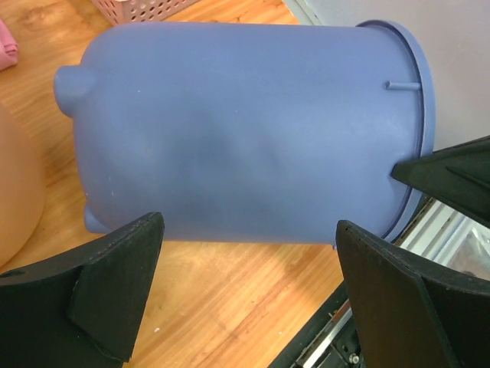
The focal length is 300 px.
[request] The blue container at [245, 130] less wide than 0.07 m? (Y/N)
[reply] N
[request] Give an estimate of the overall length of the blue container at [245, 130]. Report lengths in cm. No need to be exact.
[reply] It comes to about 28 cm.
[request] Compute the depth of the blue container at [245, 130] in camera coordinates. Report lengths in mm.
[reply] The blue container at [245, 130] sits about 217 mm away.
